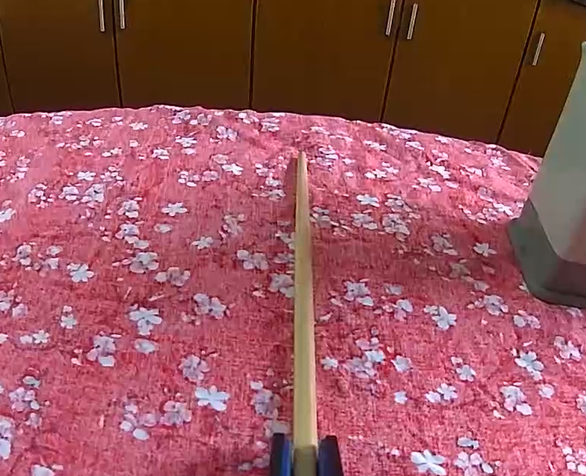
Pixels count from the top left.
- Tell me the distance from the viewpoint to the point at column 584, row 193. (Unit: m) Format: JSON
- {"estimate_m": 0.157}
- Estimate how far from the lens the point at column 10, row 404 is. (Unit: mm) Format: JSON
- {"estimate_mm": 124}
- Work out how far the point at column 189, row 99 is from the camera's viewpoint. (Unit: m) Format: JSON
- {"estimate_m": 1.287}
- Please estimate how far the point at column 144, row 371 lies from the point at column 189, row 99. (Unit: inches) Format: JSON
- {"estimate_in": 49.5}
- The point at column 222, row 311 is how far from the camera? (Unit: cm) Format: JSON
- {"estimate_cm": 16.2}
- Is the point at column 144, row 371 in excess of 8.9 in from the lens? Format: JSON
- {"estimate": false}
